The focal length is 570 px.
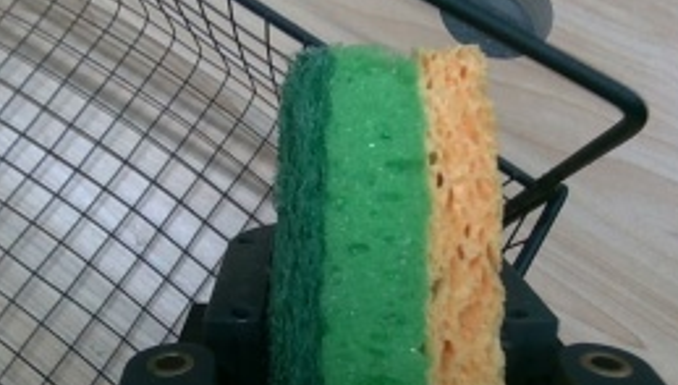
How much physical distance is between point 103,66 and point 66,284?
8.7 cm

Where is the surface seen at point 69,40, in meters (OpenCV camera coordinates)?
(-0.109, -0.061, 0.228)

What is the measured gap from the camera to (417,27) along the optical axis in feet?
0.806

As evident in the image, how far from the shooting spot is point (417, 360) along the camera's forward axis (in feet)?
0.204

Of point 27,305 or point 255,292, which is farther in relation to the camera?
point 27,305

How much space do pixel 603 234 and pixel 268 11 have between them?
153mm

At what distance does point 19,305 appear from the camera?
19.1 cm

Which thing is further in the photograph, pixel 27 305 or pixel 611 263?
pixel 611 263

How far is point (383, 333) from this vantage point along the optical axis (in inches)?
2.45

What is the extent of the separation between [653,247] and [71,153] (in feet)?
0.736

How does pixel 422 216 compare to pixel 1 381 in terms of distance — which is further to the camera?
pixel 1 381

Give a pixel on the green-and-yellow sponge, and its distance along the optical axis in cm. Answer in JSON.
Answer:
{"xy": [388, 302], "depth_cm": 6.3}

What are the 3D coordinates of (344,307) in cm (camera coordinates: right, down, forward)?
(0.1, 1.3, 6.3)

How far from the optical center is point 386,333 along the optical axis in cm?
6.2

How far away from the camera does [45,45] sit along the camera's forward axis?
0.226 meters

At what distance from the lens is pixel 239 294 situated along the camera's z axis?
0.268 feet

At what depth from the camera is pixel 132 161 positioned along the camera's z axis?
0.213 metres

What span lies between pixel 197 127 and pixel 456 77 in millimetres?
163
